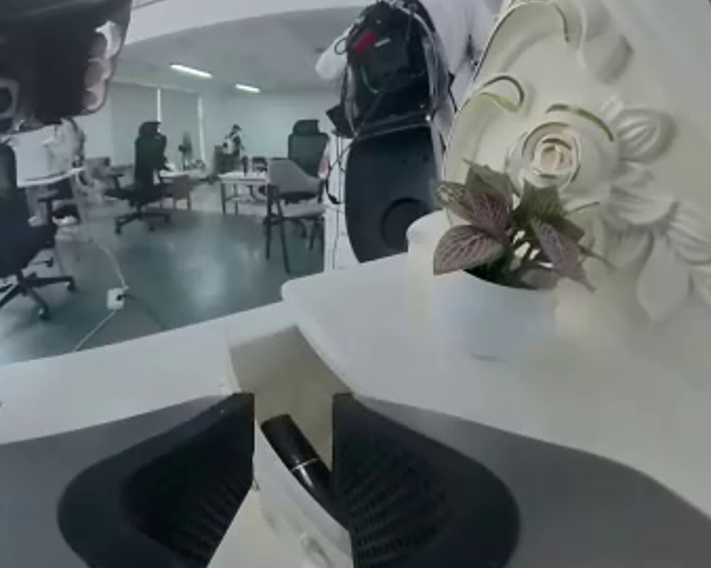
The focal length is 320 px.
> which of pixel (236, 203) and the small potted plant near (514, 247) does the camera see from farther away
Pixel (236, 203).
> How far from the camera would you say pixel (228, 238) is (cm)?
272 centimetres.
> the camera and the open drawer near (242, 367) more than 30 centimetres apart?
No.
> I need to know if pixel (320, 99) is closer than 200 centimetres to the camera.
No.
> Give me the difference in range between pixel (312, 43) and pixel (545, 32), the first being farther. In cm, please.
294 centimetres.
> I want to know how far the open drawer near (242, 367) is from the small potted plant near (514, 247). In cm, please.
16 centimetres.
